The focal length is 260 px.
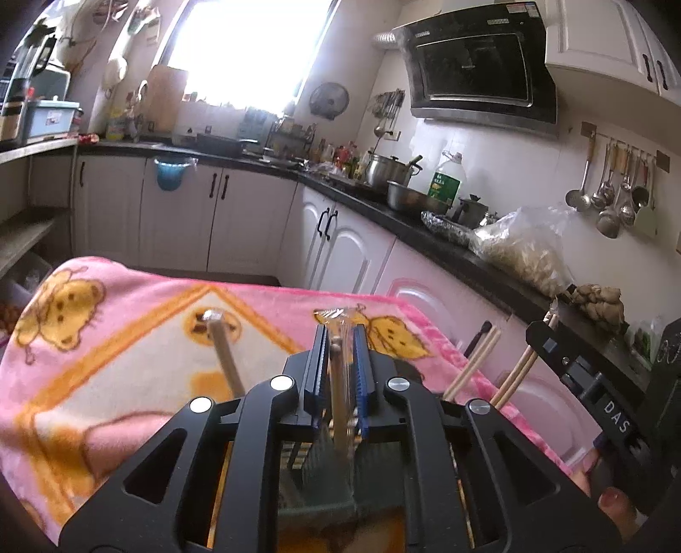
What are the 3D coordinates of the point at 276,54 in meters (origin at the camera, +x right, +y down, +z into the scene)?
(-0.461, -1.576, 1.382)

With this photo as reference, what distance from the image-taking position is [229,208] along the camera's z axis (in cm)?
123.1

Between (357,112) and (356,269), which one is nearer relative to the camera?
(356,269)

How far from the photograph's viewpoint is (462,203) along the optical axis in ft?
3.047

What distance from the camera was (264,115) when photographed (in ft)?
5.020

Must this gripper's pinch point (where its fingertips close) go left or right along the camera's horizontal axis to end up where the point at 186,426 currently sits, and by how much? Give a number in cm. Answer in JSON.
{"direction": "left", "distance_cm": 4.3}

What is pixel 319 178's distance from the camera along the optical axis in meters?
1.217

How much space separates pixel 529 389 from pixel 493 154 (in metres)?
1.025

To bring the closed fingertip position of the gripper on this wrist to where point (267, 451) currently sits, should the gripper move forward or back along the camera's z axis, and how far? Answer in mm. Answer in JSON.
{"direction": "back", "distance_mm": 79}

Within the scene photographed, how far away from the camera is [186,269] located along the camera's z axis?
127.1cm

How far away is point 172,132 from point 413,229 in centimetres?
162.5

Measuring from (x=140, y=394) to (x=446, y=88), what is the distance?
154.5 cm

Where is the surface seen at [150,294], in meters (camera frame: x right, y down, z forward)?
(-0.313, 0.038, 0.351)

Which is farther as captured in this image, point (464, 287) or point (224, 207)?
point (224, 207)

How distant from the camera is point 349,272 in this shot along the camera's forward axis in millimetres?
915

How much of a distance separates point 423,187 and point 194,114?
1.528m

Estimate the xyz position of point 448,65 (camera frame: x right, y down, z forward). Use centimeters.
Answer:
(53.0, -101.1, 90.7)

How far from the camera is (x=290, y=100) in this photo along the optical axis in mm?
1589

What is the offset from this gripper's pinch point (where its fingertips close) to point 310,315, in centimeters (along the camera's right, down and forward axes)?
(-5.3, 4.4, 33.4)

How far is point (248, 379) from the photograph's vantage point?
0.286m

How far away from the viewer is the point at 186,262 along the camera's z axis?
1.252 meters

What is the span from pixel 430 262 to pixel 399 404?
585 mm

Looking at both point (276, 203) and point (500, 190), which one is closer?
point (500, 190)

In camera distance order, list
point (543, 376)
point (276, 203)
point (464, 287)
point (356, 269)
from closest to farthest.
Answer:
point (543, 376) → point (464, 287) → point (356, 269) → point (276, 203)

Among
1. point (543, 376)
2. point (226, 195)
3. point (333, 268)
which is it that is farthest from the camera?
point (226, 195)

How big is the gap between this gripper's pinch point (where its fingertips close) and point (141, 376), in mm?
259

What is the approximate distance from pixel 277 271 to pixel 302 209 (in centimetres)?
43.5
